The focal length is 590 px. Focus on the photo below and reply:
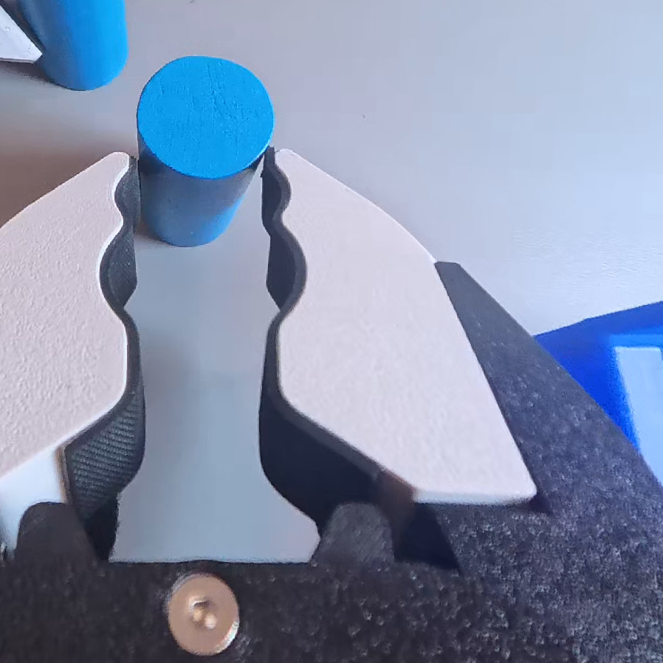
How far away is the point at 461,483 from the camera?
0.073 metres

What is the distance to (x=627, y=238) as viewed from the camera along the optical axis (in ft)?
0.713

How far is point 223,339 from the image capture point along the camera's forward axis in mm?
173

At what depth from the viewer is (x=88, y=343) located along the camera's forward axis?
0.254ft

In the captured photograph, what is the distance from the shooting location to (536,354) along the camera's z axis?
8.8 cm

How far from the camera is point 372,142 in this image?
0.195m

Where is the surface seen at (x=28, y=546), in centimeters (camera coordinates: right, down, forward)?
(-2.9, 2.0, 5.8)

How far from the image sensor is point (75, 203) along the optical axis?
0.323ft

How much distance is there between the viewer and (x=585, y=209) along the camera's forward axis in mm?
215

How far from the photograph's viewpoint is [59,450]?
66mm

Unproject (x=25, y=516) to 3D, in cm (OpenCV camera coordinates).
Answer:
(-3.1, 1.8, 6.0)
